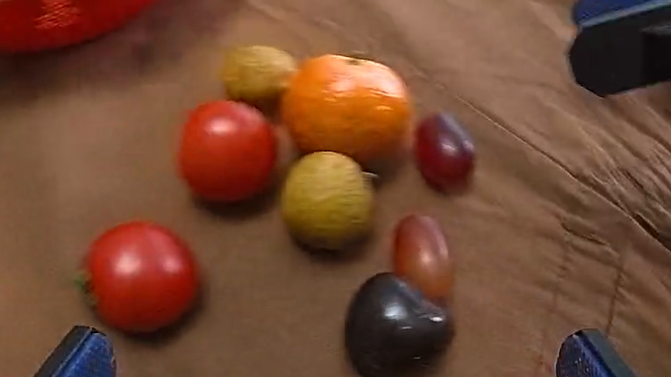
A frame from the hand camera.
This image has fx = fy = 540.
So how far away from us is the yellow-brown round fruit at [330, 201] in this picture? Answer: roughly 15.4cm
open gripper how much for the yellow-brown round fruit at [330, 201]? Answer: roughly 2.7cm
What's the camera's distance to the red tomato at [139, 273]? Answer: roughly 13.9cm
